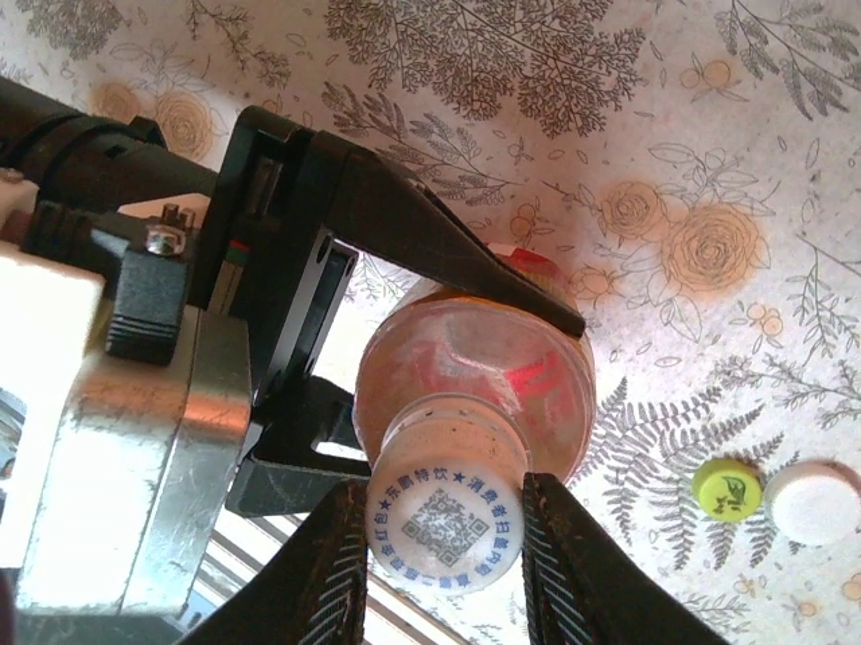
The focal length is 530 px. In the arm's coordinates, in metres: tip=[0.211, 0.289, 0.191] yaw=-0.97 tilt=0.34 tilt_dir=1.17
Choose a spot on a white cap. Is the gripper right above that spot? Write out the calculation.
White cap: at (441, 527)
Where the gripper would land: (443, 502)
Gap right in the image ≈ 0.000 m
Gap up in the image ≈ -0.001 m
Image right, in the arm's axes = (cos(yaw), sin(yaw)) = (cos(-0.97), sin(-0.97)) = (0.565, -0.825)
Image up, in the arm's axes = (-sin(yaw), cos(yaw)) = (0.825, 0.565)
Move = gap right * image right + gap up * image up = 0.000 * (0.565, -0.825) + (-0.001) * (0.825, 0.565) = (-0.001, -0.001) m
Target = tip + move = (0.211, 0.289) + (-0.001, -0.001) = (0.210, 0.288) m
Length of the move = sqrt((-0.001)^2 + (-0.001)^2) = 0.001 m
Lined up (within 0.02 m)? 0.001 < 0.02, so yes
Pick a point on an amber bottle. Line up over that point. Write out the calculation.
Amber bottle: at (518, 383)
Where the gripper would land: (443, 502)
Gap right in the image ≈ 0.012 m
Gap up in the image ≈ 0.012 m
Image right, in the arm's axes = (cos(yaw), sin(yaw)) = (cos(-0.97), sin(-0.97)) = (0.565, -0.825)
Image up, in the arm's axes = (-sin(yaw), cos(yaw)) = (0.825, 0.565)
Move = gap right * image right + gap up * image up = 0.012 * (0.565, -0.825) + 0.012 * (0.825, 0.565) = (0.017, -0.003) m
Target = tip + move = (0.211, 0.289) + (0.017, -0.003) = (0.228, 0.286) m
Length of the move = sqrt(0.017^2 + (-0.003)^2) = 0.017 m
Lined up already (within 0.02 m)? 0.017 < 0.02, so yes
